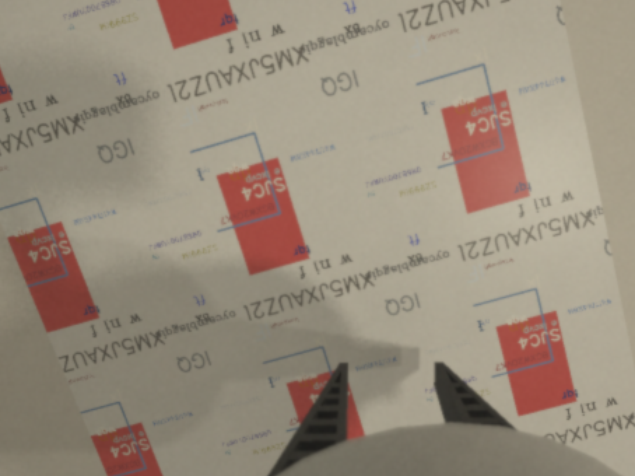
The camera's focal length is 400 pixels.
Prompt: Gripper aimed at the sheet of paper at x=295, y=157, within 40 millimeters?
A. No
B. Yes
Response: A. No

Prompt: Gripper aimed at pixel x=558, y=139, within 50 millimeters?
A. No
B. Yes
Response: A. No

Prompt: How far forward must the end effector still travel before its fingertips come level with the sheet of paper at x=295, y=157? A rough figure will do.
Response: 14 millimeters

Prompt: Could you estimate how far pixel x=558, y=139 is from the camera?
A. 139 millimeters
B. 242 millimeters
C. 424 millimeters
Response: A. 139 millimeters

